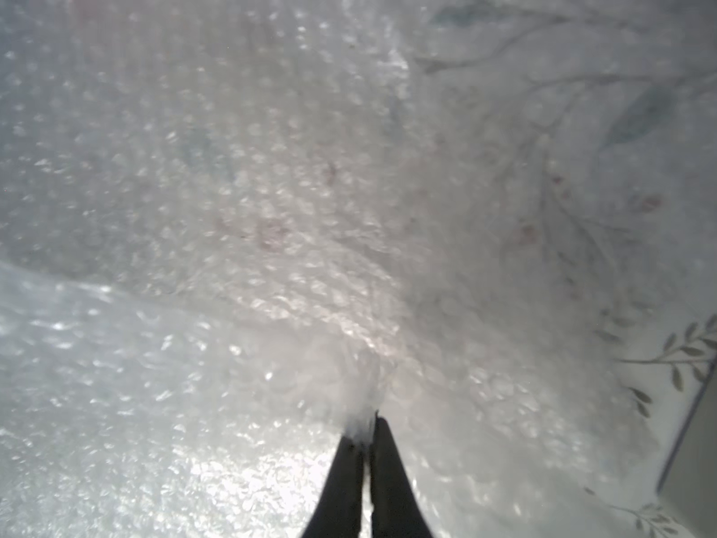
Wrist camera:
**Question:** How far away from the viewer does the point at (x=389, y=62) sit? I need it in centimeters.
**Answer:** 12.3cm

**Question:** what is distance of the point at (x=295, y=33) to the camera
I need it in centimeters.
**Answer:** 12.8cm

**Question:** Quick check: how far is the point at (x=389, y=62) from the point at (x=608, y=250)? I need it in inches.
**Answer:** 4.5in

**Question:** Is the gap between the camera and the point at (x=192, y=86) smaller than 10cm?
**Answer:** no

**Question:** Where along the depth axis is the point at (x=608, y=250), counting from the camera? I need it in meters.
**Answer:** 0.119m

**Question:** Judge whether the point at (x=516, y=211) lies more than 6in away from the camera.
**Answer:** no

